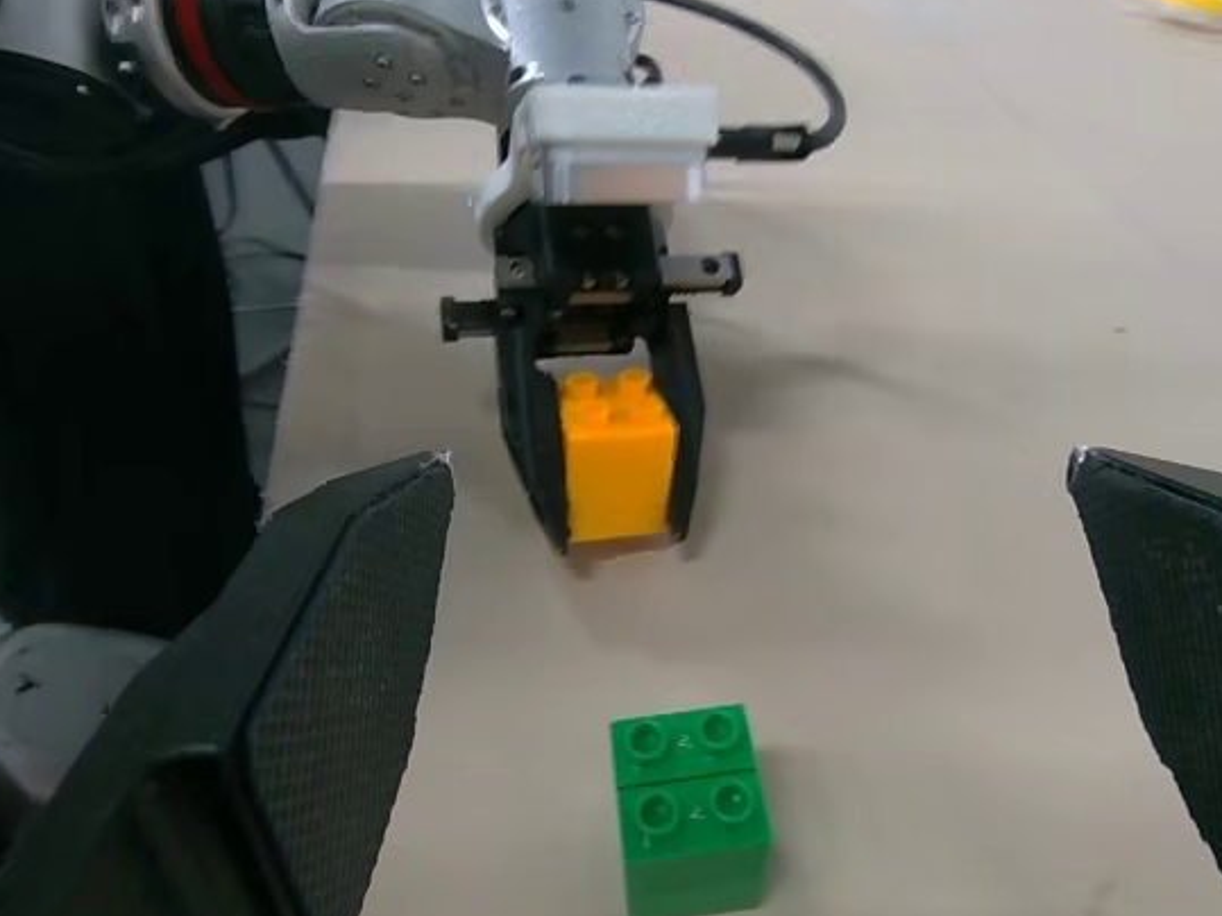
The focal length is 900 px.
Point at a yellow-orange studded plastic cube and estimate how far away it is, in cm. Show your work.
Position in the image: (622, 431)
Edge pixels: (615, 378), (628, 537)
Apparent size = √((628 − 615)² + (537 − 378)²) = 160 px
Actual size ≈ 4.6 cm
Distance from the camera = focal length × actual size ÷ apparent size = 900 × 4.6 ÷ 160 = 25.9 cm
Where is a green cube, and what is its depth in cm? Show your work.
Position in the image: (697, 830)
Edge pixels: (619, 824), (768, 806)
Apparent size = √((768 − 619)² + (824 − 806)²) = 150 px
Actual size ≈ 3.0 cm
Distance from the camera = focal length × actual size ÷ apparent size = 900 × 3.0 ÷ 150 = 18.0 cm
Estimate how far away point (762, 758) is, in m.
0.217
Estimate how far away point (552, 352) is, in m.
0.276
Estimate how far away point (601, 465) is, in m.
0.244
